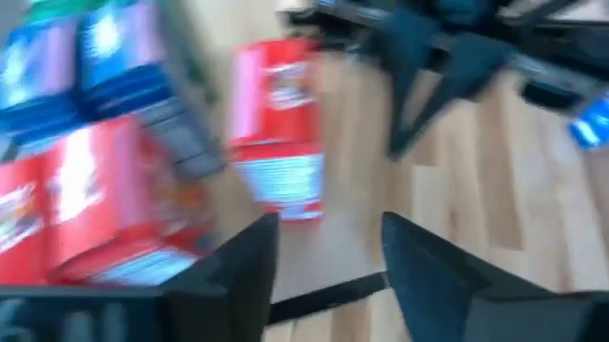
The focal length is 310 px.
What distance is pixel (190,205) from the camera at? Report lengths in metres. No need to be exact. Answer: 0.20
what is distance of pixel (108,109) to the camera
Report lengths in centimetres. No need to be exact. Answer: 18
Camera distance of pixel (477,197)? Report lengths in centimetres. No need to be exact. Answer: 39
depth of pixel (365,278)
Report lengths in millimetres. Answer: 192
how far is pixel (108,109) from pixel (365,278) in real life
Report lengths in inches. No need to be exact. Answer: 7
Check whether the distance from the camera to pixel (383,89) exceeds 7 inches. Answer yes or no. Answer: yes
